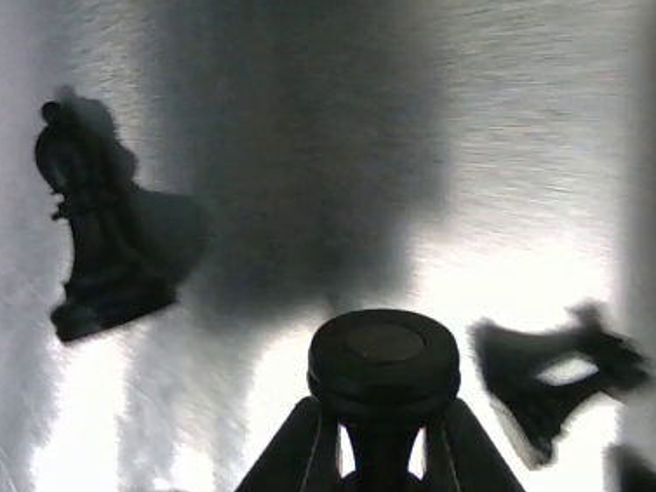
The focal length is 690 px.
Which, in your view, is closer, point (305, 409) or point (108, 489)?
point (305, 409)

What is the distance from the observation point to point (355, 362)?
0.082 meters

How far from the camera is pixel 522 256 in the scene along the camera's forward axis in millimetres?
127

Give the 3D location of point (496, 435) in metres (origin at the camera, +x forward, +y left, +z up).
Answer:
(0.135, -0.033, -0.037)

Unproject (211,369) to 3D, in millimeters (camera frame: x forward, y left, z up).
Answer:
(130, 21, -23)

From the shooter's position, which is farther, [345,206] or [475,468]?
[345,206]

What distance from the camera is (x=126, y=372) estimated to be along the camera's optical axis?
0.130m

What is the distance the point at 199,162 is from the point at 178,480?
6.1cm

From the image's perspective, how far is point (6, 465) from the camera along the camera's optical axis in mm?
133

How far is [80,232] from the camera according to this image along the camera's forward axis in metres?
0.114

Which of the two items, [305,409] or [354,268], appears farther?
[354,268]

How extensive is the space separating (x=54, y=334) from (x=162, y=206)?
0.100ft

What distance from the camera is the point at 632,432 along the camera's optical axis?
0.444 ft

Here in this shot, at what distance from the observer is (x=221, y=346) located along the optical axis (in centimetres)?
12.9

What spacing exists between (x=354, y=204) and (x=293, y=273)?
0.017 m

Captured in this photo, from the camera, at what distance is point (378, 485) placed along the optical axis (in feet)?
0.282

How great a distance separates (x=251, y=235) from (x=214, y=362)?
0.082 feet

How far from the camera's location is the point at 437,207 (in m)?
0.125

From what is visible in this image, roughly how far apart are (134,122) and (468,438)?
0.078 metres

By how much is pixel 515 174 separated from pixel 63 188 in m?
0.078

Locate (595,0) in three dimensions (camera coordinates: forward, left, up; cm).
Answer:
(11.7, -4.8, 4.4)
